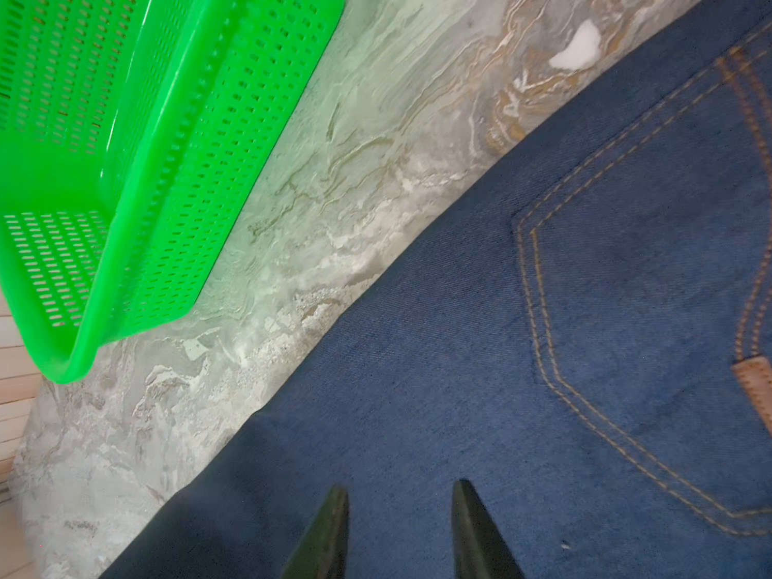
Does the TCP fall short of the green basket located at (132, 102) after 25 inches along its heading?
No.
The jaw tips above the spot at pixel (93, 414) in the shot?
No.
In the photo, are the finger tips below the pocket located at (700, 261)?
Yes.
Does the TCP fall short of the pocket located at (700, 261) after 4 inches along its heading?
No.
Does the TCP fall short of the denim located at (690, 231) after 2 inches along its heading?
Yes.
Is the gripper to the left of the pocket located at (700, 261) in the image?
Yes.
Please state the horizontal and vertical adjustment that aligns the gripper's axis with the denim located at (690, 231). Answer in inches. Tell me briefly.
Move the gripper 4.7 inches right and 1.9 inches up.
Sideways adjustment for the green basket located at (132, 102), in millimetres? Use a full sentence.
The lateral offset of the green basket located at (132, 102) from the gripper fingertips is 250 millimetres left.
